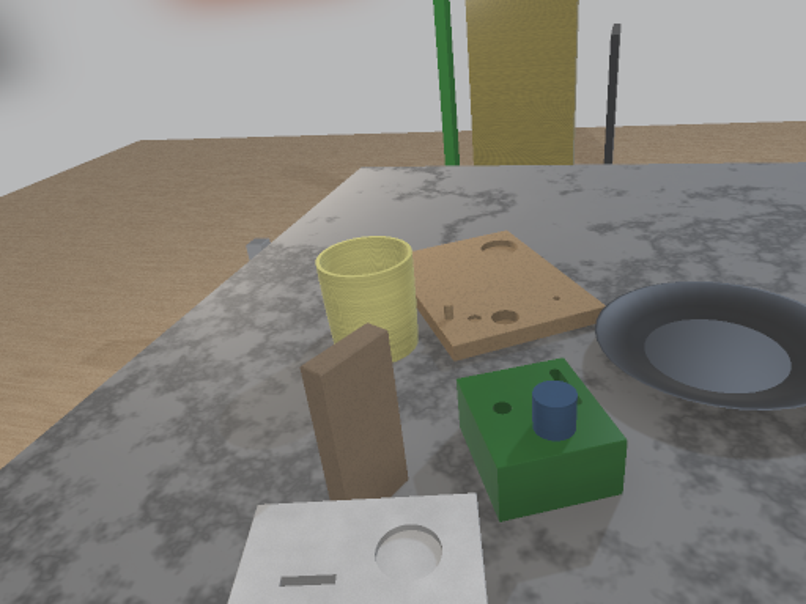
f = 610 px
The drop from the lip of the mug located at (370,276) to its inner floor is 8.9 cm.
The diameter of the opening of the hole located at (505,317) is 2.6 cm.
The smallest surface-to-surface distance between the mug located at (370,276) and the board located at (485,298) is 1.5 cm.
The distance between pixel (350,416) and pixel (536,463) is 11.3 cm.
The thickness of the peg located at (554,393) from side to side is 2.7 cm.
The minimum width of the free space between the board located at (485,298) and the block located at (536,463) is 8.6 cm.
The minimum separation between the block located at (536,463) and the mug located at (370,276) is 10.5 cm.
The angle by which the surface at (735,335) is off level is 0°.
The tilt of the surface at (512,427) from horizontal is 0°.
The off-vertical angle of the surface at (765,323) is 67°.
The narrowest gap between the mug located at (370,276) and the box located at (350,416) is 12.7 cm.
